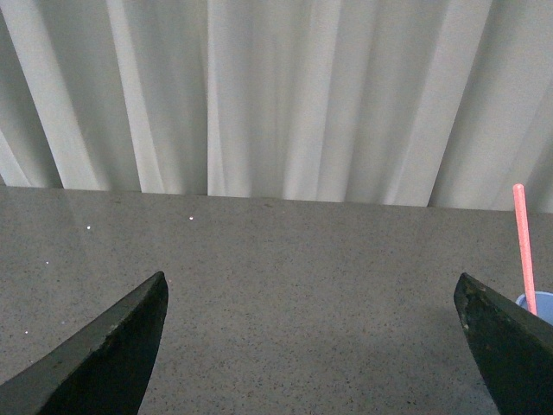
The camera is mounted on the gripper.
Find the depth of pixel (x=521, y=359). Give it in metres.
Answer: around 0.075 metres
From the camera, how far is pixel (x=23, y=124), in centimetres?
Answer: around 64.3 centimetres
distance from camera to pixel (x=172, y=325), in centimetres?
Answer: around 41.6 centimetres
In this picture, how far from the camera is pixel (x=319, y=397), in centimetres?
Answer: around 34.2 centimetres
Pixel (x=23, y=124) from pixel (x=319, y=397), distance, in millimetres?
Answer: around 694 millimetres
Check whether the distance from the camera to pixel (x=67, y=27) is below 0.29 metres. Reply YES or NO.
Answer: NO
